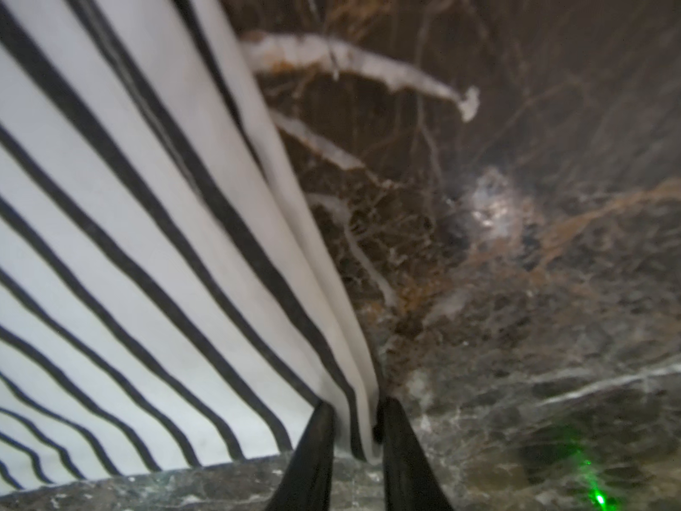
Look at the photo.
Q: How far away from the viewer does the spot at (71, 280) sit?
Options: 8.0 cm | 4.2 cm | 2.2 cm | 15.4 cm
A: 8.0 cm
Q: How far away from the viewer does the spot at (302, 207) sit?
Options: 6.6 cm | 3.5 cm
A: 6.6 cm
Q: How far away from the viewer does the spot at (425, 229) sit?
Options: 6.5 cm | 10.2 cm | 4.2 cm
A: 6.5 cm
